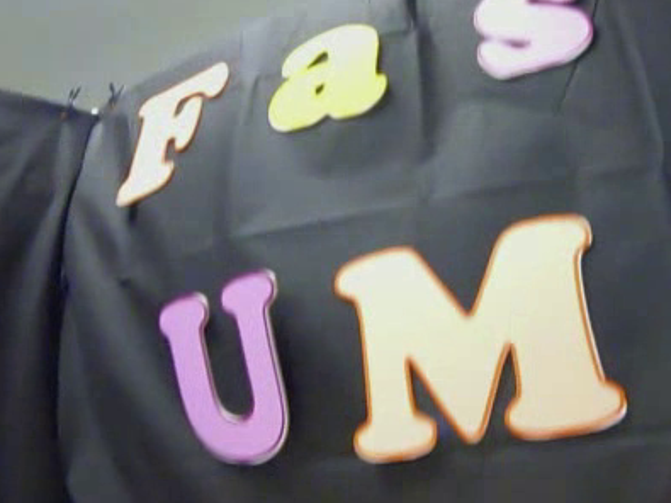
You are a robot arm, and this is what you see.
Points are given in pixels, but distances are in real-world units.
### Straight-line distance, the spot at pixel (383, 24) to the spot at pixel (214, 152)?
approx 16.7 inches

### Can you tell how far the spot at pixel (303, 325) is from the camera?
Close to 33.2 inches.

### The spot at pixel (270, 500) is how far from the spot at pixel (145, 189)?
Estimated: 30.3 inches.

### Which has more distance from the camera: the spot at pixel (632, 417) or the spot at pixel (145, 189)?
My answer is the spot at pixel (145, 189).

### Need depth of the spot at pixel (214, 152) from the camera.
I'd say 42.9 inches.

